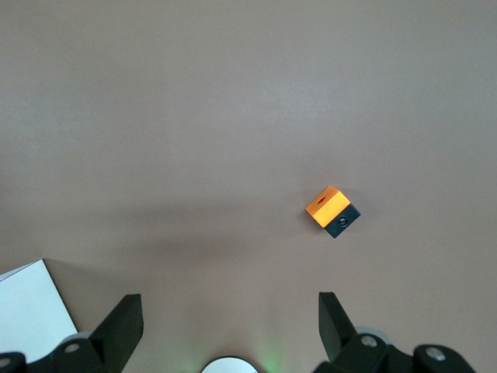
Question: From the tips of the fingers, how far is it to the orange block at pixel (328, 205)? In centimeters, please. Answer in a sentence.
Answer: I'd put it at 44.4 cm.

